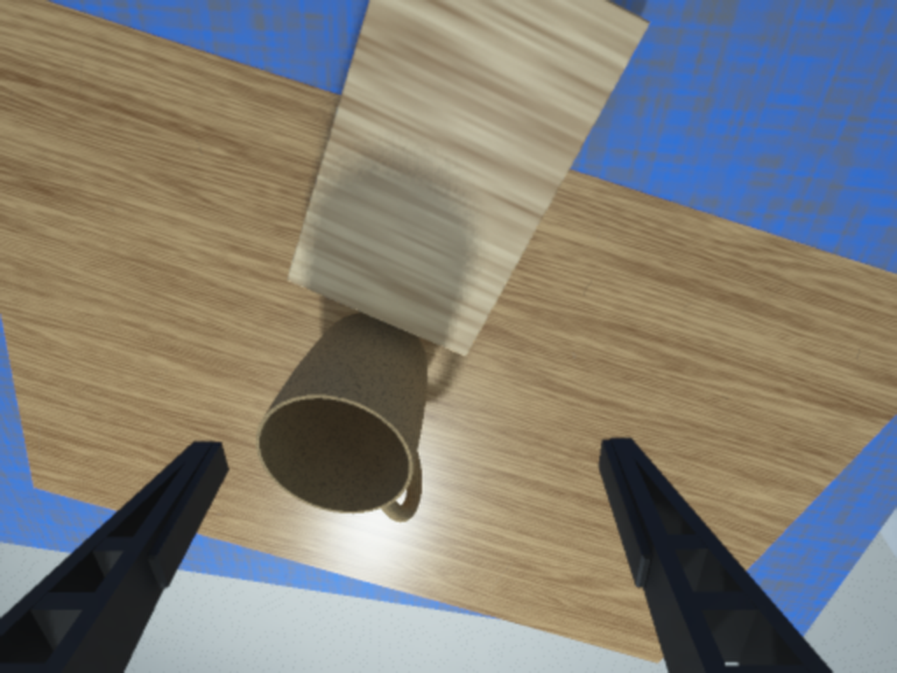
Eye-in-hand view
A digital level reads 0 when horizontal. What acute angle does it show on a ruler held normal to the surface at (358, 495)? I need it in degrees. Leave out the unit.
1

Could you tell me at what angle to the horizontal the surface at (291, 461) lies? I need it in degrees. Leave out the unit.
89

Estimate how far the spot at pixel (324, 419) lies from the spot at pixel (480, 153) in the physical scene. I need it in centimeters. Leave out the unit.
18.7

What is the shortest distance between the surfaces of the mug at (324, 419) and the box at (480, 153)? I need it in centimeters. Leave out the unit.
0.8

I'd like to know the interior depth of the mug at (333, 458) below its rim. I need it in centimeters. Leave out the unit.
8.7

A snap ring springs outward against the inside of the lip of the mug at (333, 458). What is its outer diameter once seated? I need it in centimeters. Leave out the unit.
7.7

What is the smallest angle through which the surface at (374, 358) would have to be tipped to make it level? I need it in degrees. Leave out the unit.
87

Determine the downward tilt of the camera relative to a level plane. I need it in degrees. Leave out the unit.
57

